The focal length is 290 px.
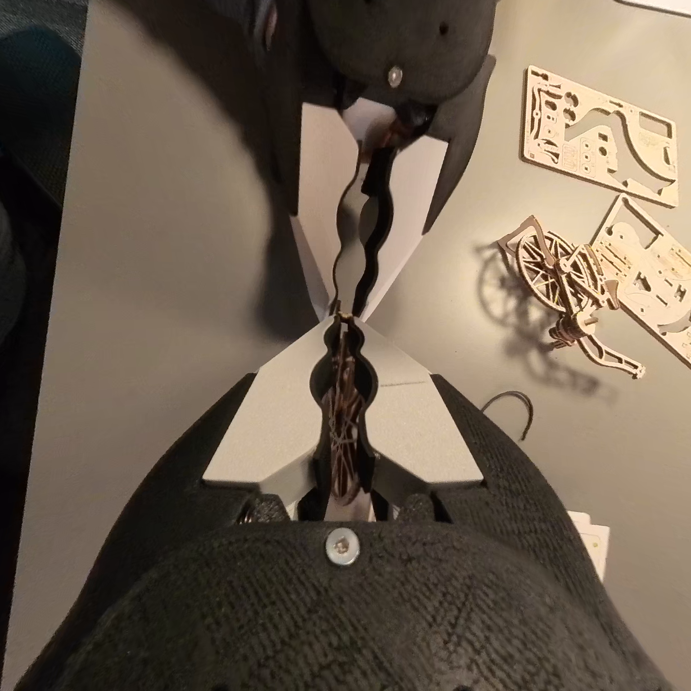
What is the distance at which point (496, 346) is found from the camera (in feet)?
0.698

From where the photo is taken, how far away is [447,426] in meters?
0.077

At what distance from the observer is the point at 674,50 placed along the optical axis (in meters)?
0.295

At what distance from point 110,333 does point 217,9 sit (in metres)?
0.226

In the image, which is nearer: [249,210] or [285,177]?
[285,177]

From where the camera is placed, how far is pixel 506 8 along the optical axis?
25.5cm

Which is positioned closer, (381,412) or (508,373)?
(381,412)

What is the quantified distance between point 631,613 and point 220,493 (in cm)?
31.6

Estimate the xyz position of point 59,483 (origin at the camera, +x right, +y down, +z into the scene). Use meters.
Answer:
(-0.147, 0.071, 0.149)

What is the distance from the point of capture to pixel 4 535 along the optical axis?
223 mm

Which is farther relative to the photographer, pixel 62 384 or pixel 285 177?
pixel 62 384

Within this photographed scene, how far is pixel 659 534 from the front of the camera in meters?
0.221

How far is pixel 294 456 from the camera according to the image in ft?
0.229

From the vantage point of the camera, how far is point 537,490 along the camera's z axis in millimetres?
62

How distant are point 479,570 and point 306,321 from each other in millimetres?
156

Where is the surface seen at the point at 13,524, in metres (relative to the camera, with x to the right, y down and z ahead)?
(-0.259, 0.140, 0.227)

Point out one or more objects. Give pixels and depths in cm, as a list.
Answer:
- half-built wooden bicycle (560, 276): 20.4 cm
- dark spoked wooden wheel (344, 430): 16.3 cm

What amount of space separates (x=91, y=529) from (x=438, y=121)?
259 mm
